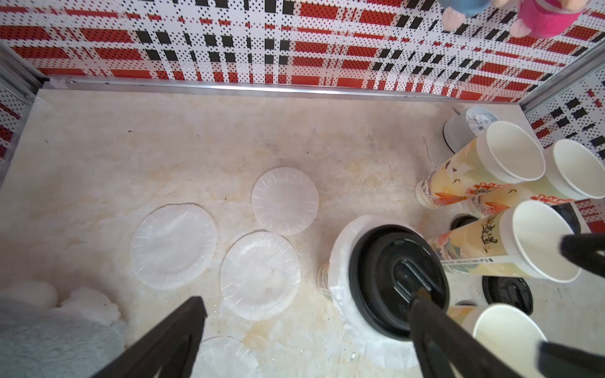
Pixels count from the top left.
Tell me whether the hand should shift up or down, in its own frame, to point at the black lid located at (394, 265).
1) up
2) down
2) down
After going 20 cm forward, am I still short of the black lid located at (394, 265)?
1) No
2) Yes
1) No
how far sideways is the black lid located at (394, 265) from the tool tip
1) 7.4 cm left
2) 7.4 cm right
2) 7.4 cm right
